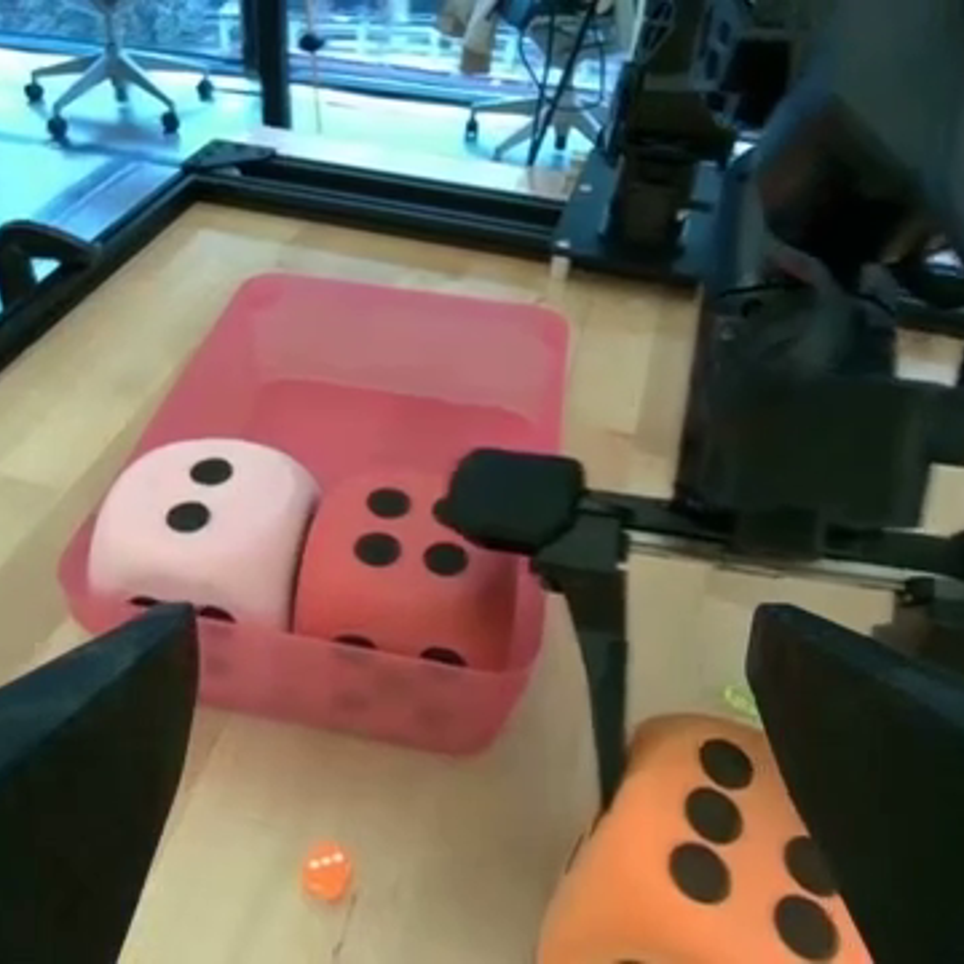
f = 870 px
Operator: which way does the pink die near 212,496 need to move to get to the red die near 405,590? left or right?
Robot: right
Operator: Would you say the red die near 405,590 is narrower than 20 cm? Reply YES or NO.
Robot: YES
